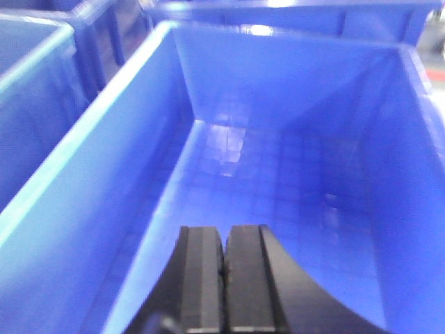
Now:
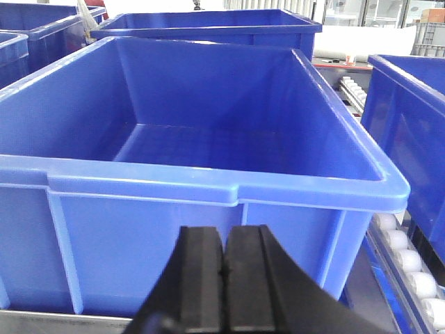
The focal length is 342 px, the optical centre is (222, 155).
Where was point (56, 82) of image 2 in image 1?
[102, 126]
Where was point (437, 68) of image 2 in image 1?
out of view
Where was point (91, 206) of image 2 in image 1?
out of view
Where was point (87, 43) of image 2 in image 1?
[140, 9]
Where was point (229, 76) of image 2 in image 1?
[309, 75]
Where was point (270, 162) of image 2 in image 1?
[352, 195]
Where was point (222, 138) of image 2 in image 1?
[293, 150]
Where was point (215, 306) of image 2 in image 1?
on the gripper
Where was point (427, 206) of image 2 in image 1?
out of view
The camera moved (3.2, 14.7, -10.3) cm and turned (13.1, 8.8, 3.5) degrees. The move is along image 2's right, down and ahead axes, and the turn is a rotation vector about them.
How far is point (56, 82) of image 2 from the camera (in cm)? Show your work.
In image 1: (102, 126)
Lens distortion: small
Corrected for the turn = (102, 126) rotated by (-13.1, -8.8, -3.5) degrees = (38, 215)
Parallax in y = 215 - 82 = 133 px
Pixels from centre = 215 - 155 = 60 px
Depth = (focal length · move down - pixels from centre · move ahead) / parallax = (342 · 14.7 - 60 · (-10.3)) / 133 = (5027.4 - (-618)) / 133 = 5645.4 / 133 = 42.4 cm
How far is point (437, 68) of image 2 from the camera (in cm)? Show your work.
In image 1: out of view, so can't triangulate
Depth ≈ 65.7 cm
